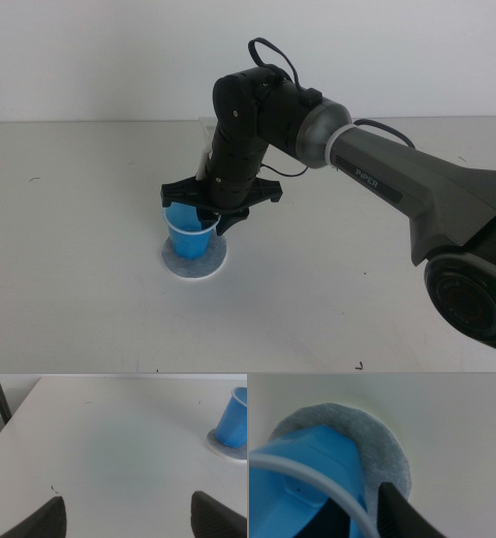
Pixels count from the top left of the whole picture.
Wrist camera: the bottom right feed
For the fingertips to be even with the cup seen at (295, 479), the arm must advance 4.0 centimetres.
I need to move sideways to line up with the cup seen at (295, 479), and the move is 3.9 centimetres to the left.
